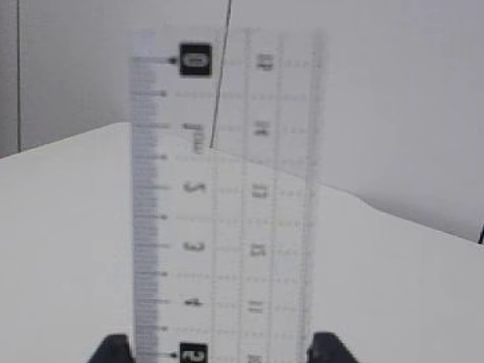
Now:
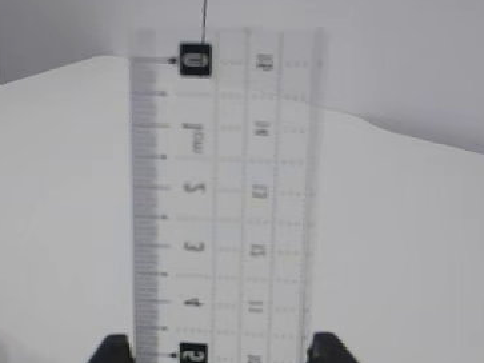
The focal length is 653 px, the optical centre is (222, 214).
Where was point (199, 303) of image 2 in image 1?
moved
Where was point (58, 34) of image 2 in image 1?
[79, 105]
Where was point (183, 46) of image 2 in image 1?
moved
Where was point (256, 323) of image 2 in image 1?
moved
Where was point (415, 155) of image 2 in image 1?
[406, 239]
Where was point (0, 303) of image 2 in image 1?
out of view
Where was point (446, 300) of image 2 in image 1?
out of view
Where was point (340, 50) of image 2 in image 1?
[340, 136]
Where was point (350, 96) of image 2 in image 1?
[348, 178]
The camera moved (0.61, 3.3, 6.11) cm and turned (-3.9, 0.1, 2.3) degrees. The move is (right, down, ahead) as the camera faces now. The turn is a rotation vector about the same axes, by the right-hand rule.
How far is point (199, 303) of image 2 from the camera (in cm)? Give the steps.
Match in image 1: it moved, so can't triangulate
Estimated depth ≈ 11.0 cm
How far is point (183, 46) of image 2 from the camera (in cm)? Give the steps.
Match in image 1: it moved, so can't triangulate
Estimated depth ≈ 9.9 cm
